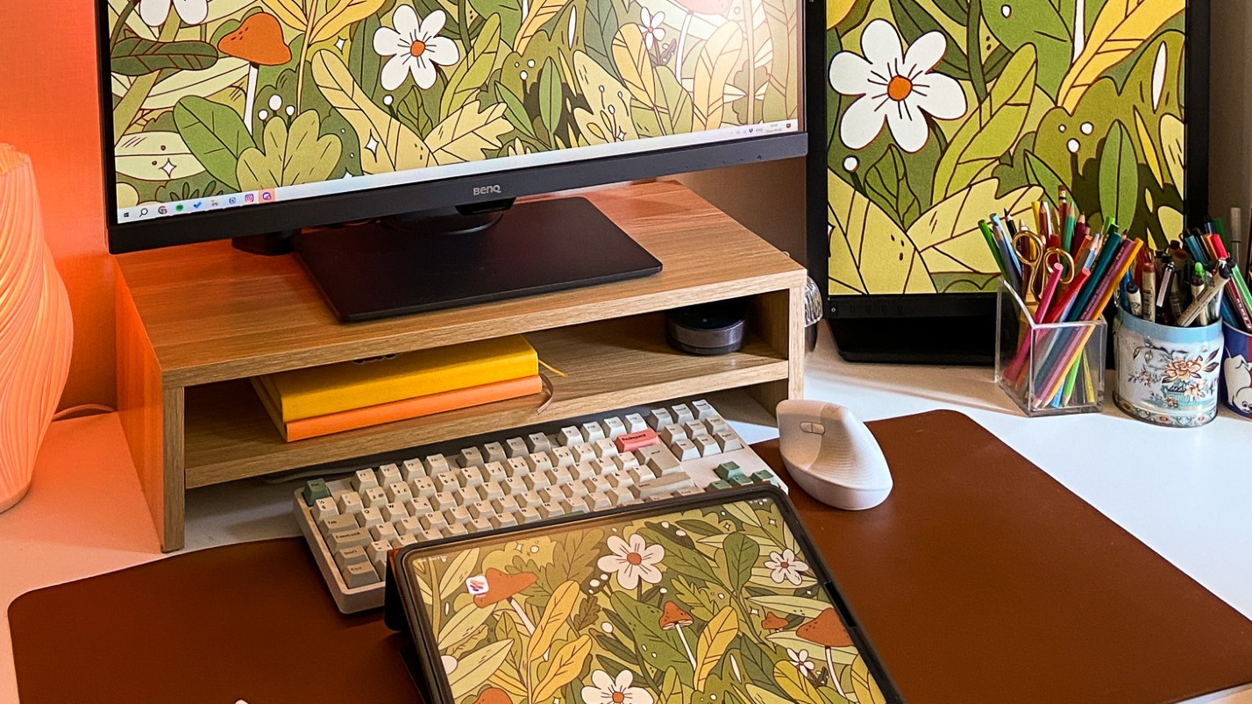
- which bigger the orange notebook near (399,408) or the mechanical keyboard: the mechanical keyboard
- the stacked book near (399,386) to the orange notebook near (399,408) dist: 0.02 metres
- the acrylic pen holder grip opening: 0.10 metres
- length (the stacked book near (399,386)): 0.21 metres
